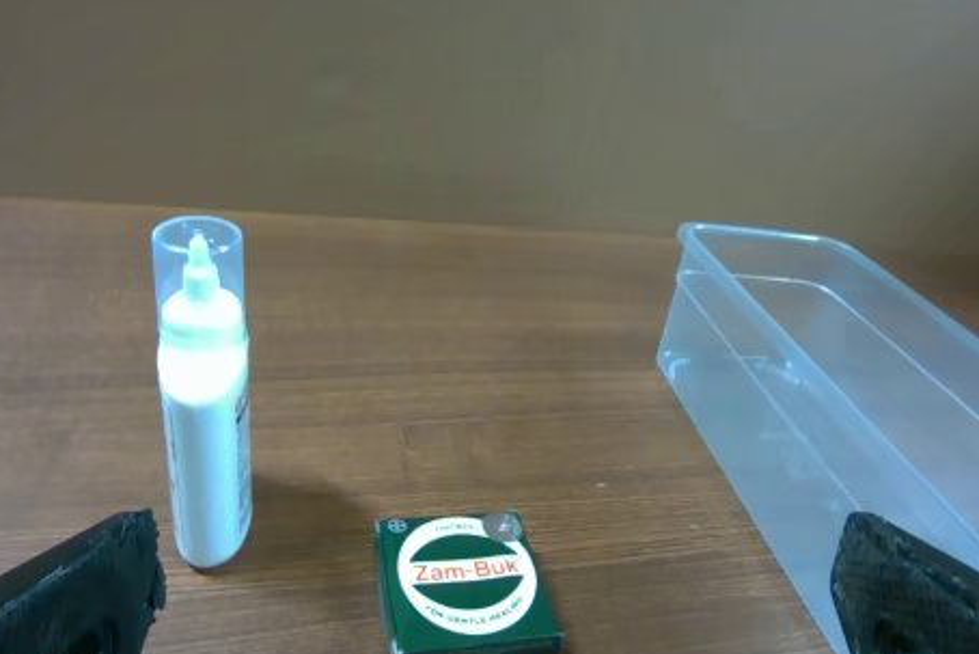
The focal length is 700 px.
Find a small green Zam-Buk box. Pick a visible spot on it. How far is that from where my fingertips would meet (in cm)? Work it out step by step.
Where the fingertips would meet: at (496, 548), depth ≈ 9.5 cm
Small green Zam-Buk box: at (473, 633), depth ≈ 25.5 cm
Forward = object depth - fingertip depth = 25.5 - 9.5 = 16.0 cm
Right of the fingertips ≈ -1.0 cm
Down from the fingertips ≈ 8.8 cm
Straight-line distance = √(forward² + right² + down²) = √(16.0² + (-1.0)² + 8.8²) = 18.3 cm
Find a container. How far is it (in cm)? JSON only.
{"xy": [904, 419], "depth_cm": 41.8}
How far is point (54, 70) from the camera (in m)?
0.49
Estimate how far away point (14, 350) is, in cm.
38.2
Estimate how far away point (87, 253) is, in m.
0.48
